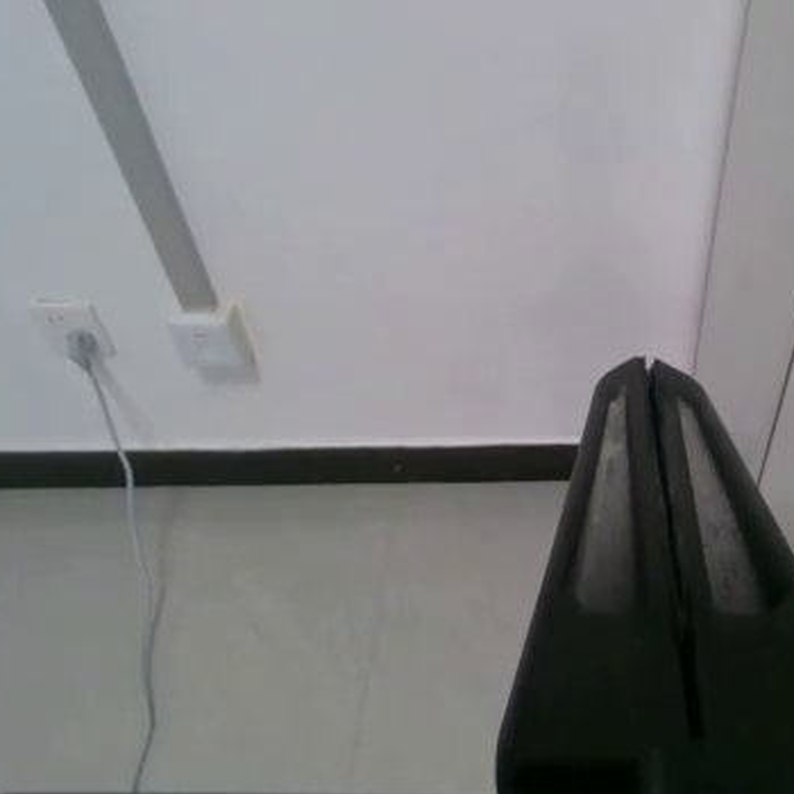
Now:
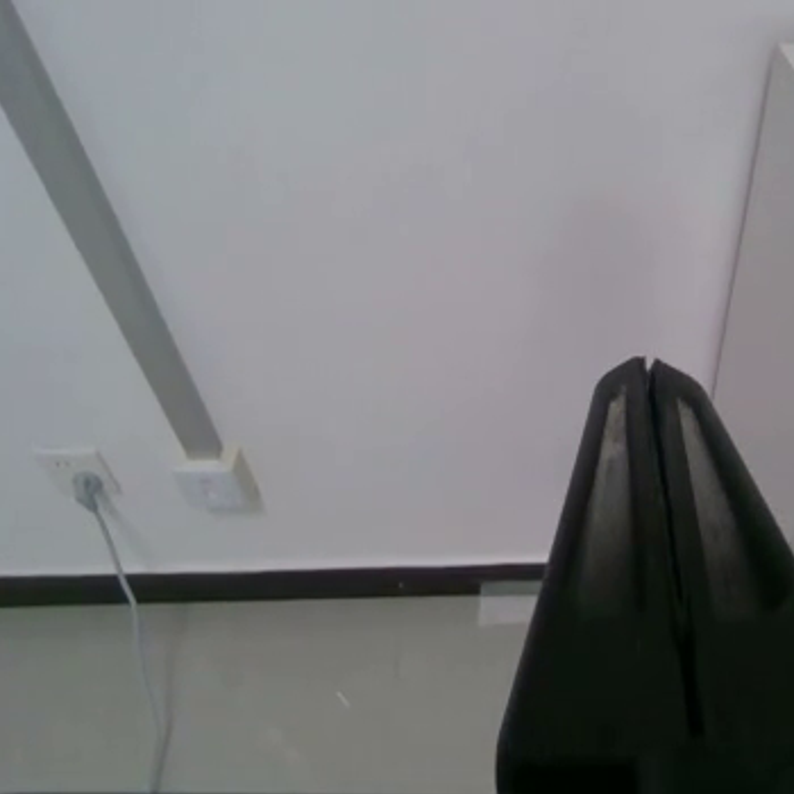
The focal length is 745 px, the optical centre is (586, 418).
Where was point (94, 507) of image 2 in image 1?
[88, 367]
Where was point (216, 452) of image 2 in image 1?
[211, 305]
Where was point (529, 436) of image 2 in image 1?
[525, 291]
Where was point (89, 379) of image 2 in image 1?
[84, 219]
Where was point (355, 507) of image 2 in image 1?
[350, 374]
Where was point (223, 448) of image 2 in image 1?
[218, 301]
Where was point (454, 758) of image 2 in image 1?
[449, 628]
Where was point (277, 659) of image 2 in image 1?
[272, 537]
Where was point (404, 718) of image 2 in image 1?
[399, 591]
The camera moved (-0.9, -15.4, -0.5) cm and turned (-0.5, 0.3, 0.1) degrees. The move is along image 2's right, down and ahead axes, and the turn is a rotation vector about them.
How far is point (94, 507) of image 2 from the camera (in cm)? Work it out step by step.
In image 1: (88, 367)
Lens distortion: small
Corrected for the turn = (88, 367) rotated by (0.5, -0.3, -0.1) degrees = (82, 361)
Parallax in y = 361 − 507 = -146 px
Pixels from centre = 361 − 418 = -57 px
Depth = (focal length × move down − pixels from centre × move ahead) ÷ parallax = (745 × (-15.4) − (-57) × (-0.5)) ÷ (-146) = (-11473 − 28.5) ÷ (-146) = -11501.5 ÷ (-146) = 78.8 cm
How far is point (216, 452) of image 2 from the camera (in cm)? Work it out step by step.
In image 1: (211, 305)
Lens distortion: small
Corrected for the turn = (211, 305) rotated by (0.5, -0.3, -0.1) degrees = (205, 299)
Parallax in y = 299 − 452 = -153 px
Pixels from centre = 299 − 418 = -119 px
Depth = (focal length × move down − pixels from centre × move ahead) ÷ parallax = (745 × (-15.4) − (-119) × (-0.5)) ÷ (-153) = (-11473 − 59.5) ÷ (-153) = -11532.5 ÷ (-153) = 75.4 cm
